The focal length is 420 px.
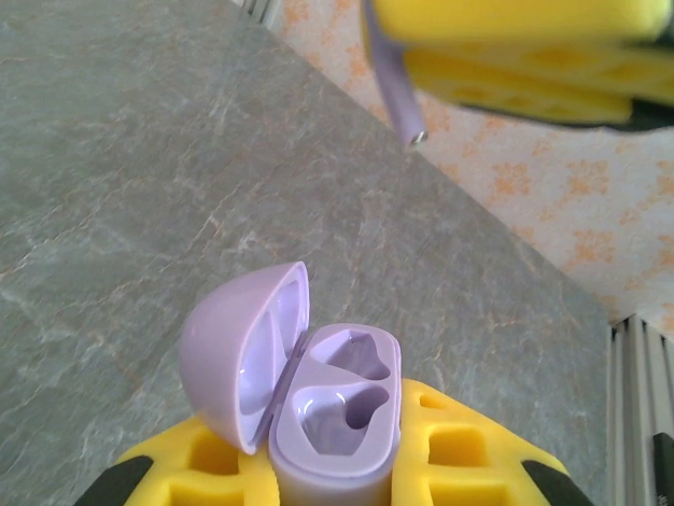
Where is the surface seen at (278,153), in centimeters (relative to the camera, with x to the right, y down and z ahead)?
(-5.8, -9.9, 42.0)

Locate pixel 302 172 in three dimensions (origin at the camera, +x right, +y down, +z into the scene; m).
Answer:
(-0.035, -0.079, 0.418)

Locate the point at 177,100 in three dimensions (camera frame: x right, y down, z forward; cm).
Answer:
(-15.2, -14.5, 39.8)

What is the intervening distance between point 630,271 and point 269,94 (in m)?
0.52

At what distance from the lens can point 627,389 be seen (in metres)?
0.47

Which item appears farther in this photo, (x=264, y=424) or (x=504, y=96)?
(x=504, y=96)

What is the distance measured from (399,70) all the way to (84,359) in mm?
209

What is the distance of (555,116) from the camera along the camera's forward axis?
10.5cm

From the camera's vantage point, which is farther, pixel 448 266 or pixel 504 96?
pixel 448 266

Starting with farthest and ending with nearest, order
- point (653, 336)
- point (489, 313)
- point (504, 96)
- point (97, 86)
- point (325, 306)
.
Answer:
point (653, 336) > point (489, 313) > point (97, 86) > point (325, 306) > point (504, 96)

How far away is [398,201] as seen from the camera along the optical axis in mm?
473

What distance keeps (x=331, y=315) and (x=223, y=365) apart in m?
0.25

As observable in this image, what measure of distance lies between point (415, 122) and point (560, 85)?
0.119 ft

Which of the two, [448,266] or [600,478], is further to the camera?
[448,266]

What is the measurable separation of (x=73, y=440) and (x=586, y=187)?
23.74 inches

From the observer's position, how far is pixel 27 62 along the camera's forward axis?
333 mm

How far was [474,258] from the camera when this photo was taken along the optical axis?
0.47 m

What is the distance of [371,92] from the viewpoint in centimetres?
65.4

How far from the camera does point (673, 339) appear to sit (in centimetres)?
57.3

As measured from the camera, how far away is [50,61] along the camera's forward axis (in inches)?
13.61

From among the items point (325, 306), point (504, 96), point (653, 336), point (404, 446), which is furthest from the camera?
point (653, 336)

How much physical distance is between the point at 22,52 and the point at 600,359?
61.9 cm

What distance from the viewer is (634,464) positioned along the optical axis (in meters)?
0.39
